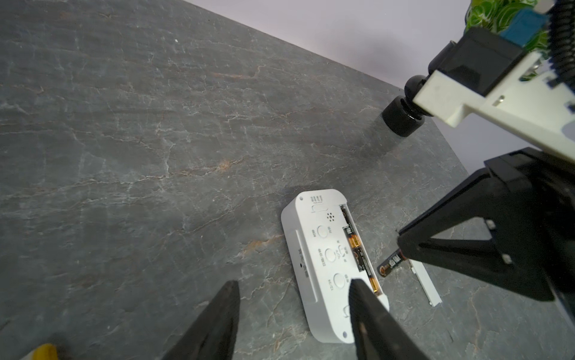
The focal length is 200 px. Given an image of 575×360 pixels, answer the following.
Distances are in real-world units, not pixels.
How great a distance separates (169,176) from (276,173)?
130mm

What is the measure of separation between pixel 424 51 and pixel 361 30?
24.4cm

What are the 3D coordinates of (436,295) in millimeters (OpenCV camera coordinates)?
(216, 162, 297)

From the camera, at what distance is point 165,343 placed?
0.16 metres

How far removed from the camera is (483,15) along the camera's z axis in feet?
1.00

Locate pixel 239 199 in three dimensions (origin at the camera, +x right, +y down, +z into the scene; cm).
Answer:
(-6.1, 2.4, 24.2)

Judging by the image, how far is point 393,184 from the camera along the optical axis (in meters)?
0.40

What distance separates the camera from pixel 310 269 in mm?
194

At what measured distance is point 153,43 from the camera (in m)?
0.31

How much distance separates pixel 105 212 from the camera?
18.1 cm

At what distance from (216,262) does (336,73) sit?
51.1 cm

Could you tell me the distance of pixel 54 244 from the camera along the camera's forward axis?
15.8 centimetres

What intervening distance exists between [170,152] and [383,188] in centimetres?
34.5

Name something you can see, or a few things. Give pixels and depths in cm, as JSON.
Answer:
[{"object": "alarm", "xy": [324, 267], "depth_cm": 19.3}]

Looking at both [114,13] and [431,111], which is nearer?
[431,111]

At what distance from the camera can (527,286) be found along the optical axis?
4.09 inches

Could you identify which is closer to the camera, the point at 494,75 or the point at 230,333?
the point at 230,333

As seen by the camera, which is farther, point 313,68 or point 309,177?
point 313,68
